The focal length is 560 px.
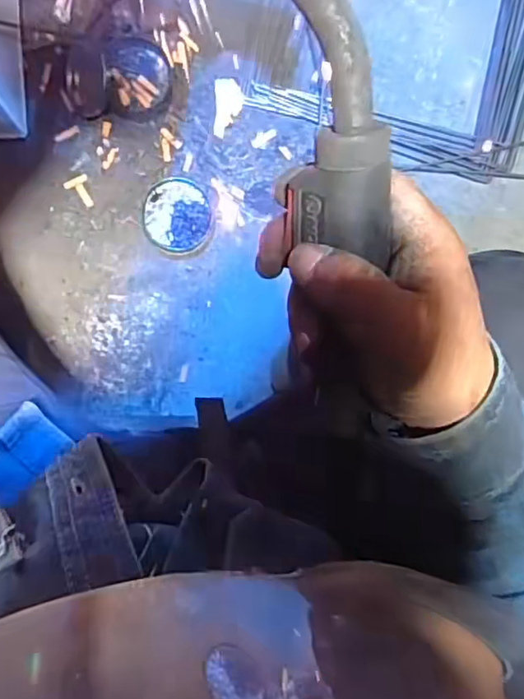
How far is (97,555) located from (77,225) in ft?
2.023

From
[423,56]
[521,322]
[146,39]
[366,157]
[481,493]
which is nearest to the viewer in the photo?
[366,157]

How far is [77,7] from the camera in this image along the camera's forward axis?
733mm

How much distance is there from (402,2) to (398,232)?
0.756 m

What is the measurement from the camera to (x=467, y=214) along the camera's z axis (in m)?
0.868

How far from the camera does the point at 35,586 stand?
23.5cm

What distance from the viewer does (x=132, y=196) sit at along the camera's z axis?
2.570ft

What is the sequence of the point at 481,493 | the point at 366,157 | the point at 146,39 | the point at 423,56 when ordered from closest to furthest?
the point at 366,157
the point at 481,493
the point at 146,39
the point at 423,56

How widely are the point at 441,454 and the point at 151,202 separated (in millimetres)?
608

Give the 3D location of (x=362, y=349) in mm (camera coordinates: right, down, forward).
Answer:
(39, 0, 222)

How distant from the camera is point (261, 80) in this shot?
78.5cm

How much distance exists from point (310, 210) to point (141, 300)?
61.1 centimetres

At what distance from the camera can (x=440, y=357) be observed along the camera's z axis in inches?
8.60

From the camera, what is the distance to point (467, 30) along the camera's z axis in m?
0.823

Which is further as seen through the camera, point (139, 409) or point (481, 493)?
point (139, 409)

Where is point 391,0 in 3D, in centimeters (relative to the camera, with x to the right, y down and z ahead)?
(18.6, -50.2, 81.0)

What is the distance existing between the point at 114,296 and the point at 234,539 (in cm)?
55.4

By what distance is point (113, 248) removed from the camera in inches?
30.85

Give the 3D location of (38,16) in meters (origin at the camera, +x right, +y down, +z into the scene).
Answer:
(-0.293, -0.438, 0.738)

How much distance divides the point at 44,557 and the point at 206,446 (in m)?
0.198

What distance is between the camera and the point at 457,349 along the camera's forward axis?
0.221 m

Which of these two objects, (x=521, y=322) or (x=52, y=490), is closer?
(x=52, y=490)
